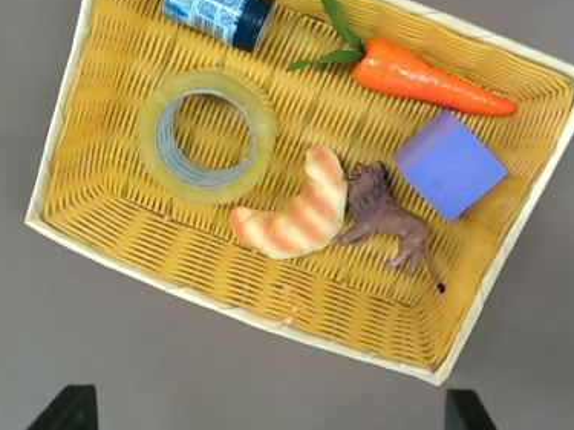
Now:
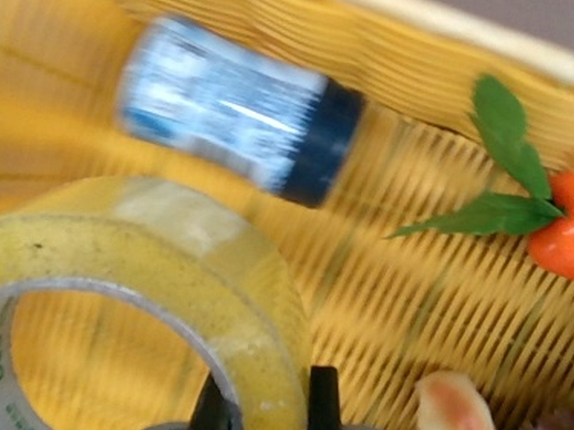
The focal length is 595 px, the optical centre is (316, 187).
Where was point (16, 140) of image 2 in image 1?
[111, 18]
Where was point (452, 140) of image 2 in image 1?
[321, 24]
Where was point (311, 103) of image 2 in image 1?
[245, 0]
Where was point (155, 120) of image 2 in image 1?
[178, 7]
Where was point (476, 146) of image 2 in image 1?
[332, 27]
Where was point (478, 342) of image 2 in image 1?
[337, 130]
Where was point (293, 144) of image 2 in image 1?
[239, 19]
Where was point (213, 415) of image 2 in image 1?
on the gripper
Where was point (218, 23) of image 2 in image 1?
out of view
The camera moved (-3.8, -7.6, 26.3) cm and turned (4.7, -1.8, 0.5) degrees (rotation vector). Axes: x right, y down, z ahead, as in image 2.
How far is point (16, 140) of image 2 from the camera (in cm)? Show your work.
In image 1: (111, 18)
Lens distortion: small
With the camera's turn undone = (111, 18) rotated by (-4.7, 1.8, -0.5) degrees = (134, 73)
Parallax in x = 134 - 16 = 118 px
Pixels from centre = 134 - 316 = -182 px
Depth = (focal length * move right - pixels from centre * move ahead) / parallax = (595 * (-3.8) - (-182) * 26.3) / 118 = (-2261 - (-4786.6)) / 118 = 2525.6 / 118 = 21.4 cm
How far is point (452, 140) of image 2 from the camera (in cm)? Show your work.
In image 1: (321, 24)
Lens distortion: small
With the camera's turn undone = (321, 24) rotated by (-4.7, 1.8, -0.5) degrees = (338, 75)
Parallax in x = 338 - 452 = -114 px
Pixels from centre = 338 - 316 = 22 px
Depth = (focal length * move right - pixels from centre * move ahead) / parallax = (595 * (-3.8) - 22 * 26.3) / (-114) = (-2261 - 578.6) / (-114) = -2839.6 / (-114) = 24.9 cm
